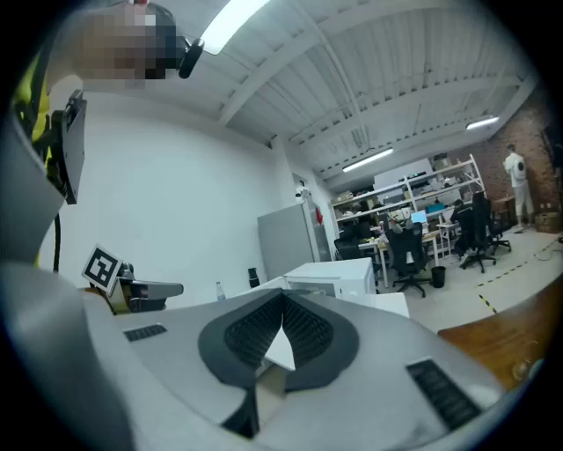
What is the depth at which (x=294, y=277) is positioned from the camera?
27.10 inches

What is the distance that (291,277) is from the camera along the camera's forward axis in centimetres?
70.2

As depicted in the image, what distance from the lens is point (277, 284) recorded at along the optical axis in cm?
68.5

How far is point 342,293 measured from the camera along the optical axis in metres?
0.494
